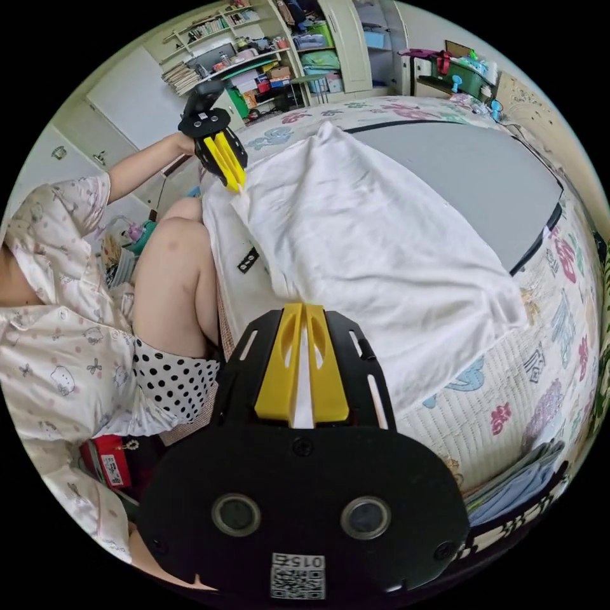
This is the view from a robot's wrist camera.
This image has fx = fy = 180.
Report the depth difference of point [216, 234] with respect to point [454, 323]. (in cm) 19 centimetres
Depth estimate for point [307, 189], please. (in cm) 40 centimetres
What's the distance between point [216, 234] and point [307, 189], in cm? 28 centimetres
